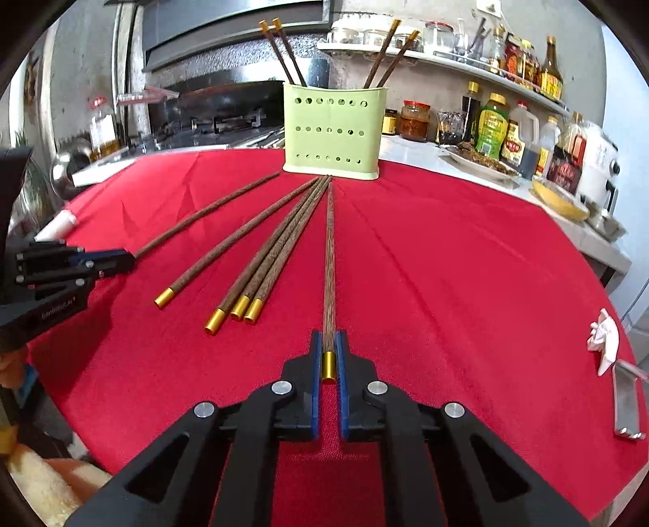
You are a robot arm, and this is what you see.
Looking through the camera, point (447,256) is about 0.20 meters away.
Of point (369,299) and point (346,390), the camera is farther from point (369,299).
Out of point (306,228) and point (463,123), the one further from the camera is point (463,123).
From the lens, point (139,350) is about 0.12 meters away.
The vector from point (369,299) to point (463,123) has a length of 0.76 meters.
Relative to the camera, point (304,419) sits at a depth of 0.06 meters.
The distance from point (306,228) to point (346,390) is 0.17 meters.
